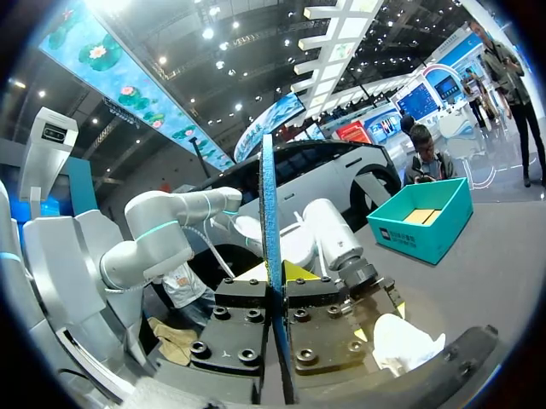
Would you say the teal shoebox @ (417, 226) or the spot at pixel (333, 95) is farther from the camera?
the spot at pixel (333, 95)
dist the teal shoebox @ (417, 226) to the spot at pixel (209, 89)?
about 6.23 m
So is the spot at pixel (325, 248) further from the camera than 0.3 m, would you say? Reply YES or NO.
YES
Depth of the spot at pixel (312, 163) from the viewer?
about 2.76 m
